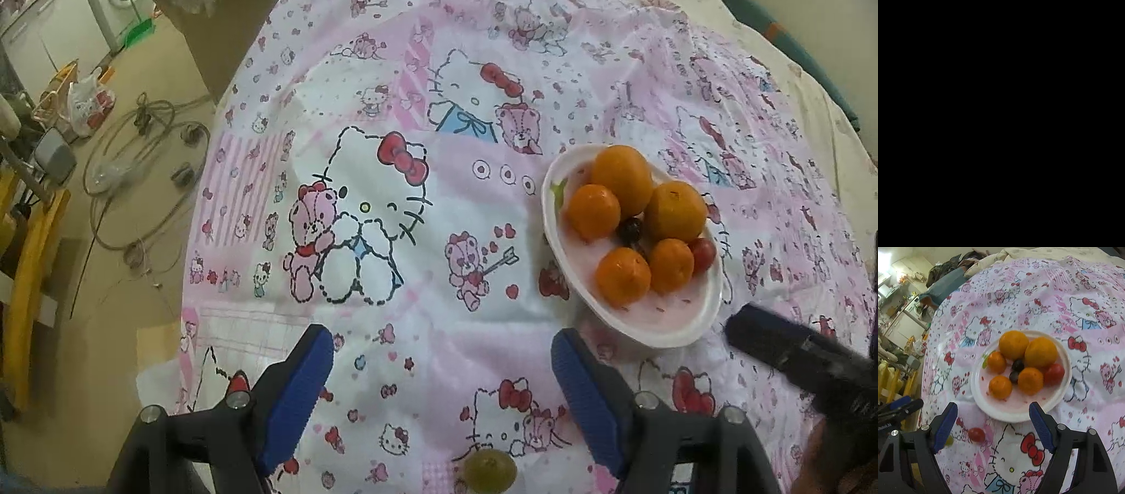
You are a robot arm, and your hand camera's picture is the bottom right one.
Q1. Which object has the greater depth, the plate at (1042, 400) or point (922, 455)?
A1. Looks like the plate at (1042, 400).

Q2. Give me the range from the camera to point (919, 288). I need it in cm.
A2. 175.9 cm.

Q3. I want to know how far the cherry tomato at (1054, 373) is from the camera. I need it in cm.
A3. It's 17.2 cm away.

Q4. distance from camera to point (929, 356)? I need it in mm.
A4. Looks like 400 mm.

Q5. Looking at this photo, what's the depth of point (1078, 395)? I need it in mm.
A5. Roughly 158 mm from the viewpoint.

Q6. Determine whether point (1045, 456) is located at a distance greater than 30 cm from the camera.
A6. nope

